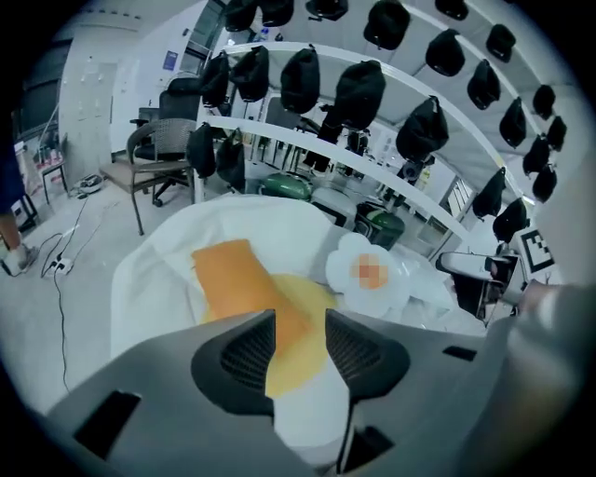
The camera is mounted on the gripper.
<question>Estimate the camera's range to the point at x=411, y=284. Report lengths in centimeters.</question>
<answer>75.1 centimeters</answer>
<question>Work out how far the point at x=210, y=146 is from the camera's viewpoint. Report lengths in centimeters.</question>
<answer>50.5 centimeters</answer>
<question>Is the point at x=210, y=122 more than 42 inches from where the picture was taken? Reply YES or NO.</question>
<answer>NO</answer>
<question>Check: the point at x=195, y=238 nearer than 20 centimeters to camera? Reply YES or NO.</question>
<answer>NO</answer>
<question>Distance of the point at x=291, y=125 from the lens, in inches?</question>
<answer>53.1 inches</answer>
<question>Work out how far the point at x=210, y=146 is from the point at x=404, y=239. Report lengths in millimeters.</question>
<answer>1586 millimeters</answer>
